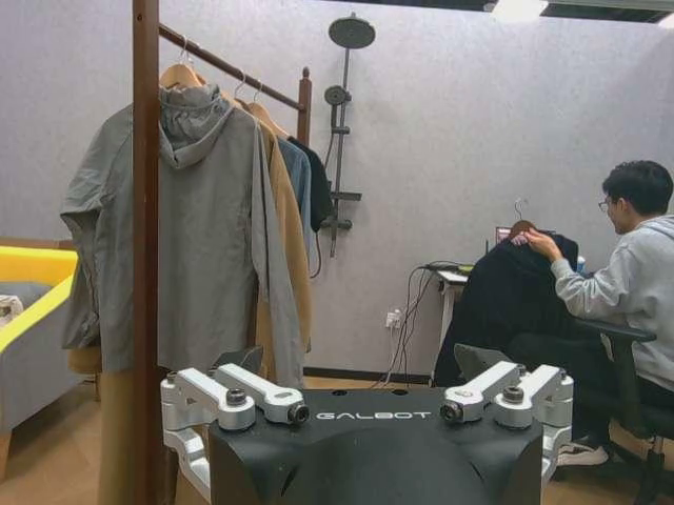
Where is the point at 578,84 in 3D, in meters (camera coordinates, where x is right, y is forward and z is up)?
(1.330, 2.268, 0.962)

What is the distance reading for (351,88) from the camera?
2.29 metres

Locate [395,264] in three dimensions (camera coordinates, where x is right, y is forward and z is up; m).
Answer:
(0.331, 2.405, -0.037)

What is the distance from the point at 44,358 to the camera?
5.153ft

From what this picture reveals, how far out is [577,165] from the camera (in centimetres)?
232.1

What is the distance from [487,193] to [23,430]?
8.192 ft

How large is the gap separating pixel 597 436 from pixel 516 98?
1726 mm

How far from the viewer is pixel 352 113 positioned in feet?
7.57

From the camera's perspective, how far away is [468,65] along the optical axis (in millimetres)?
2268

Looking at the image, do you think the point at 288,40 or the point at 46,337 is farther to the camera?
the point at 288,40

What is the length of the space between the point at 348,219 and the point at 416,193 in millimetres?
416

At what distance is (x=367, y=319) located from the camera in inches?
96.26

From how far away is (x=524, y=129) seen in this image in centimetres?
230.3

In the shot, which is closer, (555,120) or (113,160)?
(113,160)

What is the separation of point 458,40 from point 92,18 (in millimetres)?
2062

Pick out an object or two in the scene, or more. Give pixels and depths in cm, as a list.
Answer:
- garment (321, 188): 125.1 cm
- rack (145, 210): 85.7 cm

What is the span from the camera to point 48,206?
242.5cm
